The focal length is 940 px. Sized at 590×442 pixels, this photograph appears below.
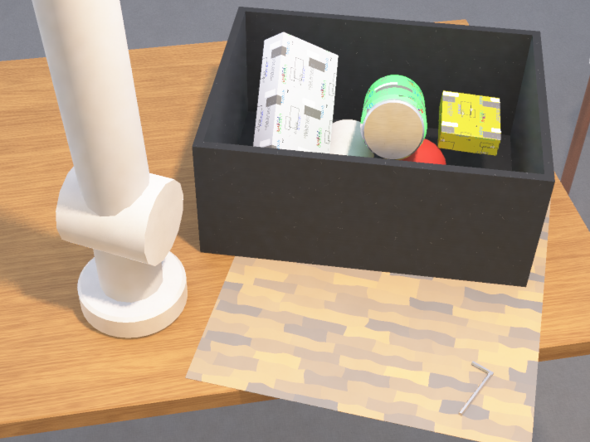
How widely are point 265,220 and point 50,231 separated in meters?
0.287

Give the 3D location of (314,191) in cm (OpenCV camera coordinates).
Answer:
(2.2, -3.4, 107.8)

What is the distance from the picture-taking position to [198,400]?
3.365ft

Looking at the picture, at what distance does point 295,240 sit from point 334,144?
152mm

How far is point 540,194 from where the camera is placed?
1.037 m

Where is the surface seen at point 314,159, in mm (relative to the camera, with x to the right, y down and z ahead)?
(22, -68, 1045)

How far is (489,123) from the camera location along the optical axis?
3.852 feet

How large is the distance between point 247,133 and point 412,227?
1.124ft

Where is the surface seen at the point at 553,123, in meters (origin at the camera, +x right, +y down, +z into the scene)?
(0.707, -0.265, 2.581)

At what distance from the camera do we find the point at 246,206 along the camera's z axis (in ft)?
3.639

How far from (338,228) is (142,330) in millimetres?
257

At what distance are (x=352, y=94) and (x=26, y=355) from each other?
0.575 metres

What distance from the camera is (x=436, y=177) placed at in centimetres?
104.0

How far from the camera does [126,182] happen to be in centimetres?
94.3

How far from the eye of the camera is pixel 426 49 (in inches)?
49.82

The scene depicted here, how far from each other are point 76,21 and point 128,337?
0.408 meters

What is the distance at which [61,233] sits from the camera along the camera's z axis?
100.4cm

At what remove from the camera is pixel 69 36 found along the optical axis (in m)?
0.804

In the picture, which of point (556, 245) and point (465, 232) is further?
point (556, 245)
